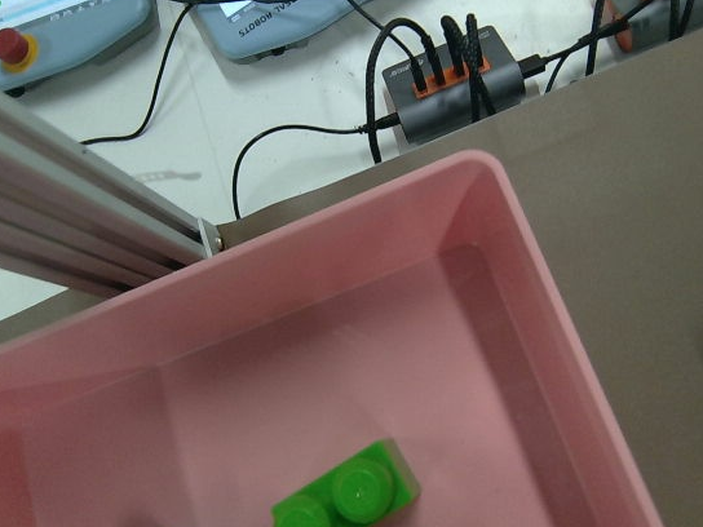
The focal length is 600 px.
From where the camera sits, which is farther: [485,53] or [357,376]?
[485,53]

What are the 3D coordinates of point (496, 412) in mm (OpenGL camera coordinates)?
(76, -78, -312)

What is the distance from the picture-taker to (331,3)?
0.478 m

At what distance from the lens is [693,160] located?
0.320 m

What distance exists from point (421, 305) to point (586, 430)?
0.114 m

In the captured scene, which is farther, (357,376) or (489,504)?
(357,376)

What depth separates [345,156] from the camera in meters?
0.482

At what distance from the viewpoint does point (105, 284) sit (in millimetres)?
324

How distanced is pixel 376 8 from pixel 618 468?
16.43 inches

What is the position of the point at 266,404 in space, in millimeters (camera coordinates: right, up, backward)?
(-48, -80, -340)

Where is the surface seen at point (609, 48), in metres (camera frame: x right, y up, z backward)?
(0.197, 0.164, -0.452)

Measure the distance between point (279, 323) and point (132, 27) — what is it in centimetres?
33.7

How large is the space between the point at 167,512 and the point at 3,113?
0.234 meters

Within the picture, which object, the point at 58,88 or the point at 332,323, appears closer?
the point at 332,323

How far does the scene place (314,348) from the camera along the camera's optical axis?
0.341 m

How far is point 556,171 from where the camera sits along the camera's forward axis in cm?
33.5

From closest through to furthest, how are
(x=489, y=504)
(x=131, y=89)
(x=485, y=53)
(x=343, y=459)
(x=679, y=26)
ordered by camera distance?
(x=489, y=504) < (x=343, y=459) < (x=679, y=26) < (x=485, y=53) < (x=131, y=89)

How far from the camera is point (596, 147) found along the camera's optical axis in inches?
13.09

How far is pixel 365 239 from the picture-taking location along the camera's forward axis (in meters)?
0.282

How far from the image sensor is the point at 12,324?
0.384 metres

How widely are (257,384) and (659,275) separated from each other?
0.745ft

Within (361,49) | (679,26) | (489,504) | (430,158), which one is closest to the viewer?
(489,504)

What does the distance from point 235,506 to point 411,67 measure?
1.030 feet
